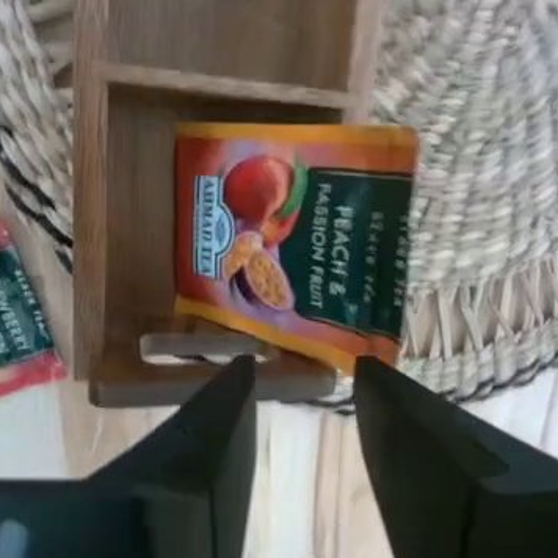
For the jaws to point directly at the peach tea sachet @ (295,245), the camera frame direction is up.
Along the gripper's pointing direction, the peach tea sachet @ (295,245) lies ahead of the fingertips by 3.9 centimetres.
